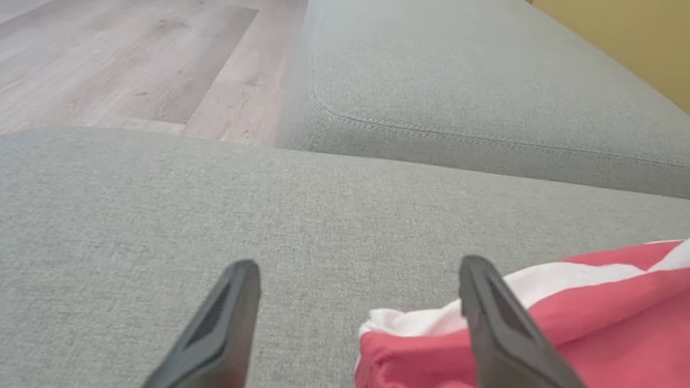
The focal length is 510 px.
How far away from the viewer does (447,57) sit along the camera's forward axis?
0.654 m

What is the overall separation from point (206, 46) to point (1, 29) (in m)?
0.612

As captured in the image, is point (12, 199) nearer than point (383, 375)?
No

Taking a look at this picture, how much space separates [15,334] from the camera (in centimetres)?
19.6

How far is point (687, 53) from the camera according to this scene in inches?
30.68

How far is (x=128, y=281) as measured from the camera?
227 mm

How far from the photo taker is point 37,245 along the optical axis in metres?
0.245

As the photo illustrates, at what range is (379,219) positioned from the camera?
0.968 ft

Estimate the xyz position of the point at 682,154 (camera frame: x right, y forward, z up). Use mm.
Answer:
(388, 572, 46)

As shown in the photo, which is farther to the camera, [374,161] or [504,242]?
[374,161]

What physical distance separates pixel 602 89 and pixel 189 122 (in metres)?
0.901

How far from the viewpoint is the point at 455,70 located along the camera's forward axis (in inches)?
24.49

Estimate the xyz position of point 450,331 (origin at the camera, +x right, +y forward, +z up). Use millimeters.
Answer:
(34, 159, -44)

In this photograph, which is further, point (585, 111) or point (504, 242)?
point (585, 111)

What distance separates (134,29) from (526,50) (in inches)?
57.55

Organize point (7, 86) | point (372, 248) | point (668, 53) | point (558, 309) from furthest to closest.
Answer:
point (7, 86) → point (668, 53) → point (372, 248) → point (558, 309)

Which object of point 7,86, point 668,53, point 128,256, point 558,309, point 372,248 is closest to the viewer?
point 558,309

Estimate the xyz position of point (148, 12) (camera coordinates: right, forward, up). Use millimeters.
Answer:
(-734, 1950, 678)

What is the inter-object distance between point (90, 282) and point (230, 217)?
0.080 m

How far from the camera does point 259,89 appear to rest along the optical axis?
146.3 centimetres

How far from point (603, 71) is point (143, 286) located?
73.3 centimetres

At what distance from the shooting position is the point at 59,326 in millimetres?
201

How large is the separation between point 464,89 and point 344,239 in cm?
37.3
